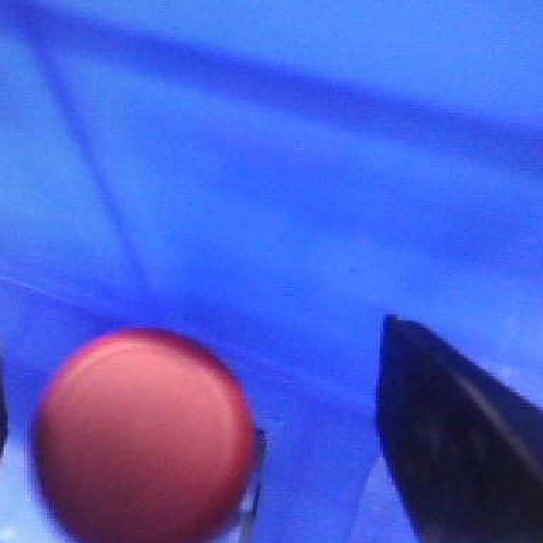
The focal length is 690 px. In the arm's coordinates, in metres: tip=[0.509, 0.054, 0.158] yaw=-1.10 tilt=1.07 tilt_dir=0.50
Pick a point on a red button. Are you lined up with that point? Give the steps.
Red button: at (144, 426)
Going straight down, the gripper lands at: (190, 379)
Offset right in the image: about -0.007 m
Offset up in the image: about -0.008 m
Image right, in the arm's axes = (cos(yaw), sin(yaw)) = (cos(-1.10), sin(-1.10)) = (0.454, -0.891)
Image up, in the arm's axes = (-sin(yaw), cos(yaw)) = (0.891, 0.454)
Move = offset right * image right + offset up * image up = -0.007 * (0.454, -0.891) + (-0.008) * (0.891, 0.454) = (-0.010, 0.003) m
Goal = tip + move = (0.509, 0.054) + (-0.010, 0.003) = (0.499, 0.057) m
Distance to move = sqrt((-0.010)^2 + 0.003^2) = 0.010 m
Lined up (within 0.02 m)? 0.010 < 0.02, so yes
